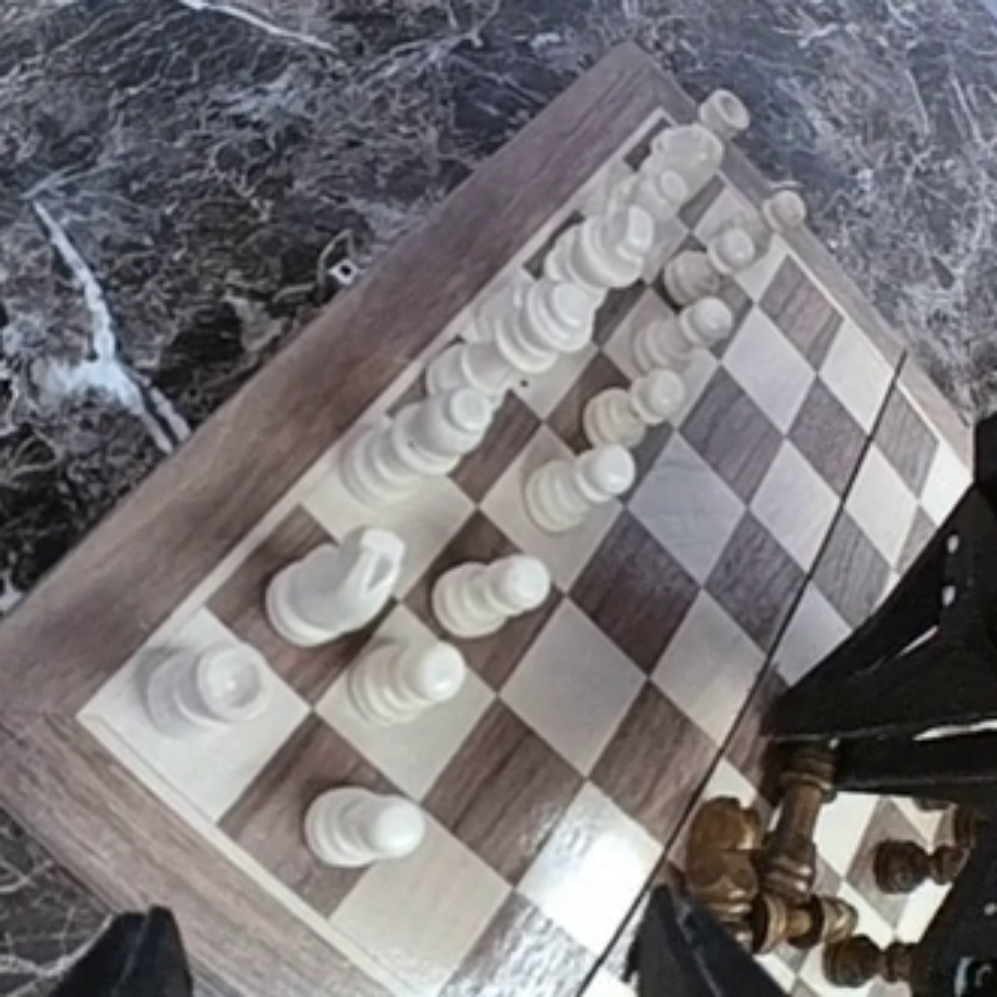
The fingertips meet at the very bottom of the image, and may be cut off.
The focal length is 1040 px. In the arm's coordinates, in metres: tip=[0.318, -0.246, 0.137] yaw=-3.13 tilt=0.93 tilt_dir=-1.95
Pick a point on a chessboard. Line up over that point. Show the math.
Chessboard: at (451, 974)
Where the gripper would land: (140, 891)
Offset right in the image ≈ 0.059 m
Offset up in the image ≈ -0.018 m
Image right, in the arm's axes = (cos(yaw), sin(yaw)) = (cos(-3.13), sin(-3.13)) = (-1.000, -0.012)
Image up, in the arm's axes = (-sin(yaw), cos(yaw)) = (0.012, -1.000)
Move = offset right × image right + offset up × image up = 0.059 × (-1.000, -0.012) + (-0.018) × (0.012, -1.000) = (-0.059, 0.017) m
Goal = tip + move = (0.318, -0.246) + (-0.059, 0.017) = (0.259, -0.229) m
Length of the move = √((-0.059)² + 0.017²) = 0.061 m
Already lined up (within 0.02 m)? 0.061 ≥ 0.02, so no
